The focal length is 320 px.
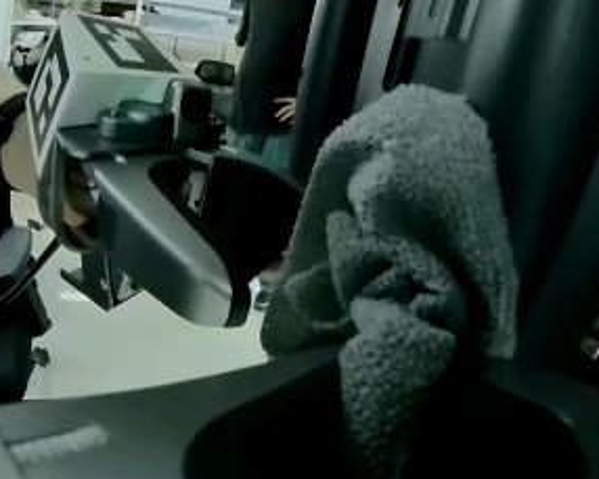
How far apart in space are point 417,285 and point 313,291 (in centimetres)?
4.0

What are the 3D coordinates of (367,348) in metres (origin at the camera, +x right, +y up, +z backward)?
(0.017, -0.030, -0.083)

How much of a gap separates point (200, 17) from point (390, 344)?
5.463m

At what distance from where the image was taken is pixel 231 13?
13.259ft

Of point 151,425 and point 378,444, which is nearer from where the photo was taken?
point 151,425

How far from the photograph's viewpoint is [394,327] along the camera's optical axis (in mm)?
81

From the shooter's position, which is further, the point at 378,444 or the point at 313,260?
the point at 313,260

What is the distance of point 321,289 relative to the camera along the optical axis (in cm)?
11.7

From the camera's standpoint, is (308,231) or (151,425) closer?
(151,425)

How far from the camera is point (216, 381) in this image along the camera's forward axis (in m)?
0.082

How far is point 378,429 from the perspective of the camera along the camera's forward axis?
83 mm

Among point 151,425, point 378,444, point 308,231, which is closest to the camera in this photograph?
point 151,425

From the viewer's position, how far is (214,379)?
83mm

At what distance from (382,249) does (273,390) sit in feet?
0.160

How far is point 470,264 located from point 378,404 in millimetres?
48

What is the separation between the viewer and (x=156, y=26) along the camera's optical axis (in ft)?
13.683

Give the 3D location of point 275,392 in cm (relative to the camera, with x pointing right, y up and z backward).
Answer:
(-0.7, -3.7, -7.9)

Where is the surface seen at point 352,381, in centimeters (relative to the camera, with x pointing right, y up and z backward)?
(1.3, -3.9, -8.4)

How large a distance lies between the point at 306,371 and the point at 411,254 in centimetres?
4.4

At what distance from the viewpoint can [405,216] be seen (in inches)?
3.52

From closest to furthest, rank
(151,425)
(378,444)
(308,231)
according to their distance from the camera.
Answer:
1. (151,425)
2. (378,444)
3. (308,231)

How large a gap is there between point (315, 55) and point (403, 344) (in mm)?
238

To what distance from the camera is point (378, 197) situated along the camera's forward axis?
89mm
